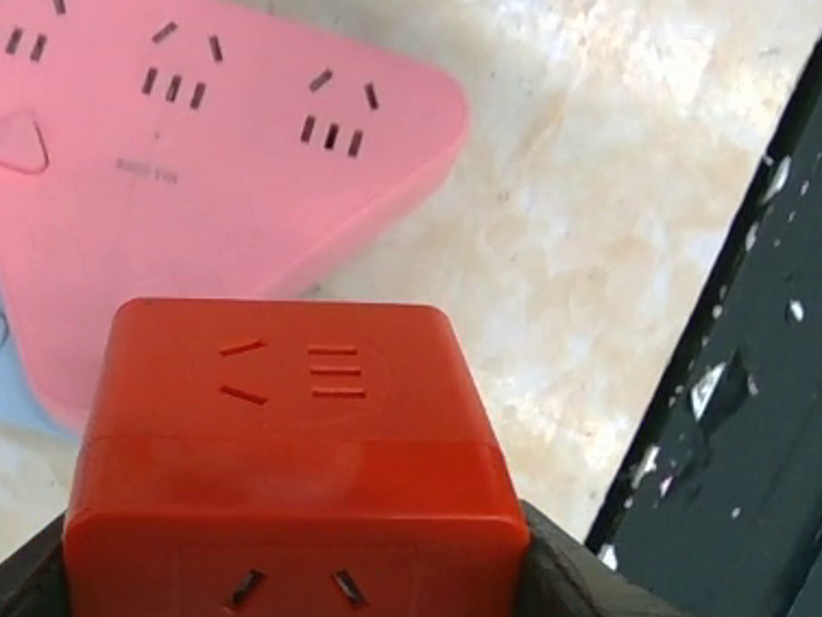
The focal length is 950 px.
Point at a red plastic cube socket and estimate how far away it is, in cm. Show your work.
Pixel: (297, 535)
Opposite edges: (64, 553), (522, 553)
Size in pixels = 522 − 64 = 458 px
Actual size ≈ 5.7 cm
Distance = focal length × actual size ÷ size in pixels = 950 × 5.7 ÷ 458 = 11.8 cm
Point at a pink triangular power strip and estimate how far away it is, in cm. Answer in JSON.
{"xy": [201, 142], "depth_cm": 23.7}
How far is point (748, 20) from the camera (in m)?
0.27
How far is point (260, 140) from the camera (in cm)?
23.9
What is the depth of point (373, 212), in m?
0.24
